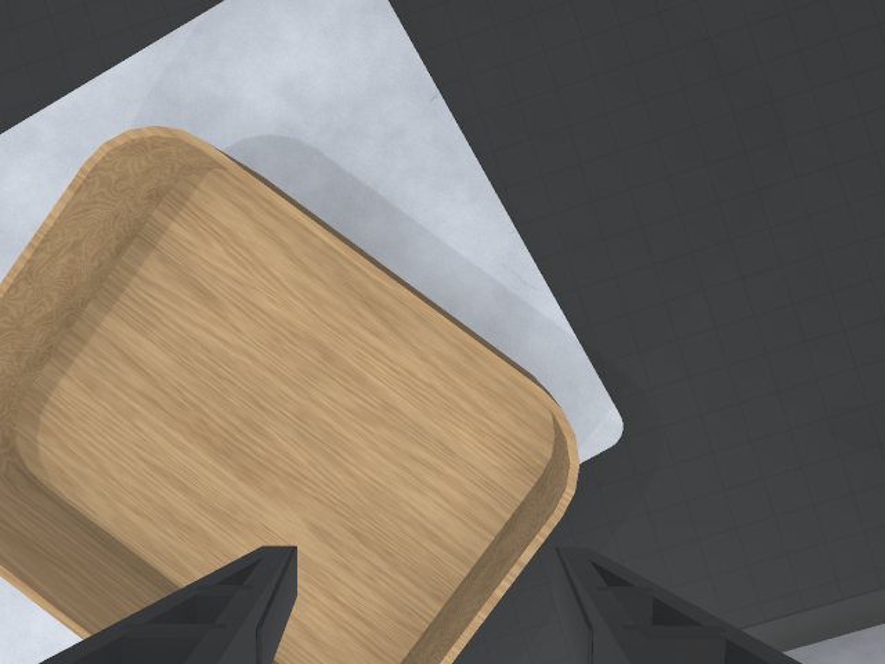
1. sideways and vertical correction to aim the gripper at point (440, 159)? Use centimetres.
Right by 0.6 cm, up by 9.5 cm.
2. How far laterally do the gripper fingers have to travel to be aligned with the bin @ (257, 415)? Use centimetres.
Left by 8.6 cm.
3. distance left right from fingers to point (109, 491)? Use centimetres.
Left by 16.3 cm.
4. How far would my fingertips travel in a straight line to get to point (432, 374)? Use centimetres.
~27.3 cm.
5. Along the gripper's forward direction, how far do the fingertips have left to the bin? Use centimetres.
~27.8 cm.
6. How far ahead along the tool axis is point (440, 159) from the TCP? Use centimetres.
~28.5 cm.
